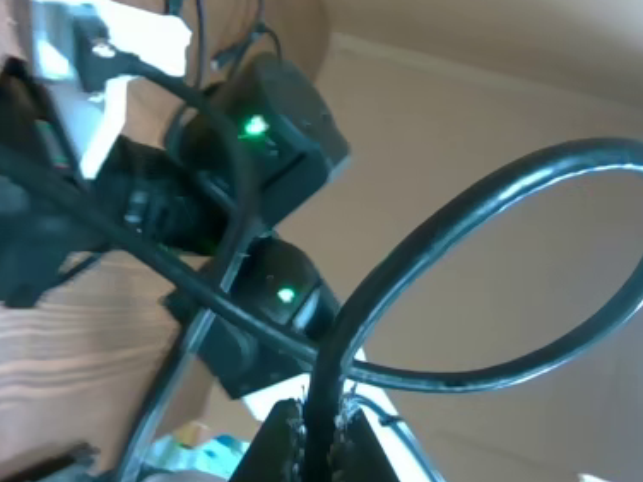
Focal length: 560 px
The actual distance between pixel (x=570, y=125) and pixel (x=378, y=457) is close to 40.3 inches.
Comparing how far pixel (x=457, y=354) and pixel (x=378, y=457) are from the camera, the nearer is pixel (x=378, y=457).
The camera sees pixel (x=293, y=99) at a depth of 10.0 inches.
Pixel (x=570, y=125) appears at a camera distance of 38.2 inches.
